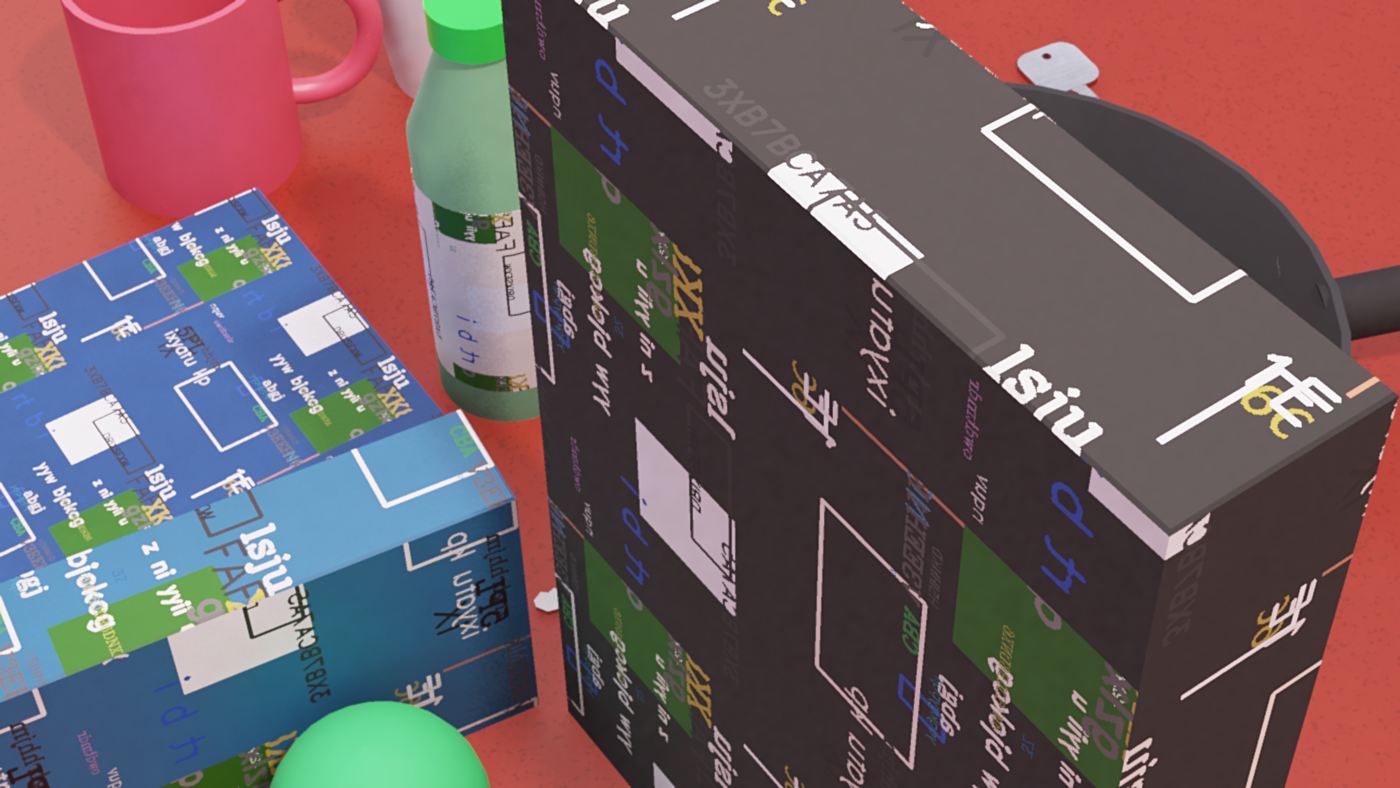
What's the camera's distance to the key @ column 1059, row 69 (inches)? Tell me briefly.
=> Close to 36.6 inches.
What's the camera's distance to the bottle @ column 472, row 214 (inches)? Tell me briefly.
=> Close to 29.2 inches.
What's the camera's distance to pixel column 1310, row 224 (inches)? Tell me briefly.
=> Close to 34.3 inches.
